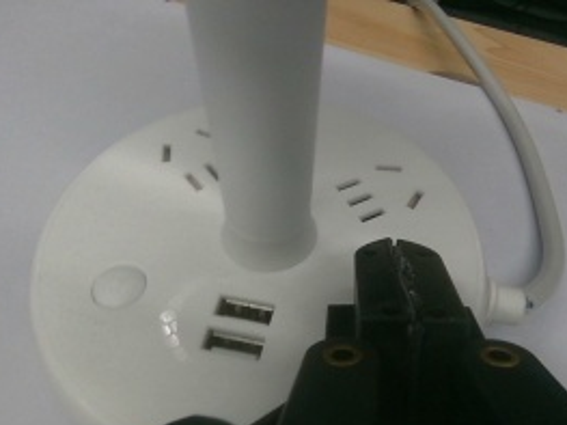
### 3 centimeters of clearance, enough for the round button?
yes

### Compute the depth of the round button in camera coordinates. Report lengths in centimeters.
The depth is 11 centimeters.

